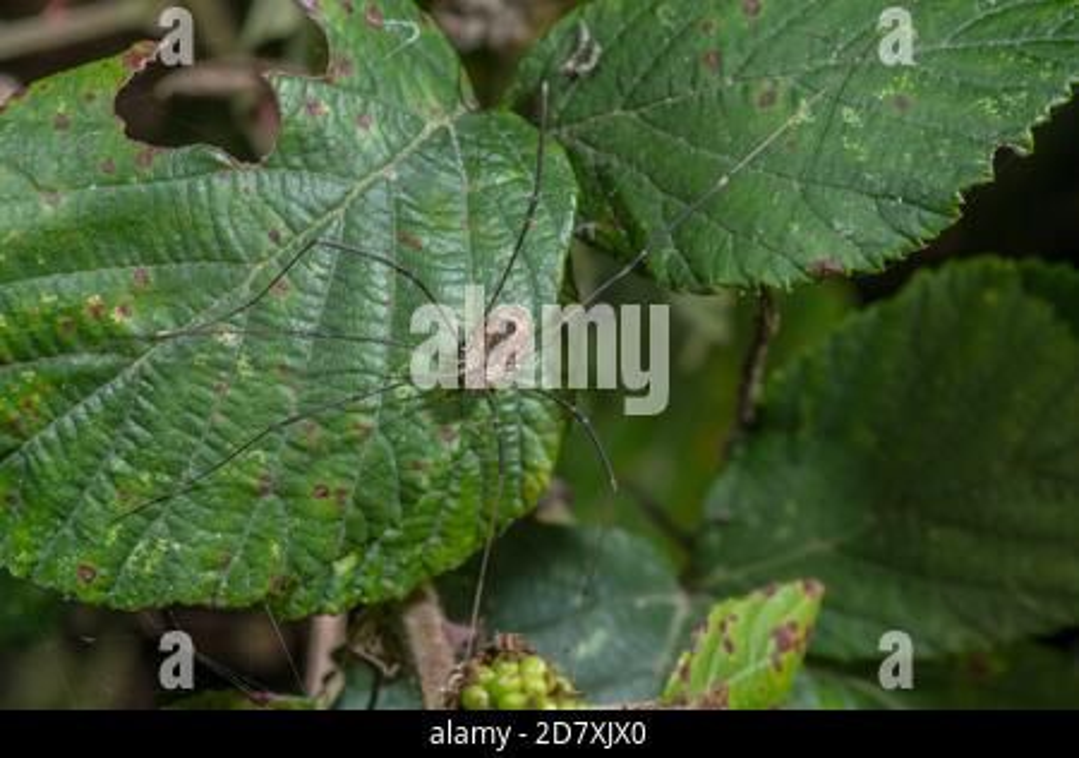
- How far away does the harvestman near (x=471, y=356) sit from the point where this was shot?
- ~19.1 centimetres
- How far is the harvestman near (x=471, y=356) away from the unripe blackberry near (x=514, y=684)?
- ~3.0 centimetres
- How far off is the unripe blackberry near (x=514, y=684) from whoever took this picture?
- ~19.2 centimetres
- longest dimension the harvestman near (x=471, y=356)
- ~7.4 centimetres
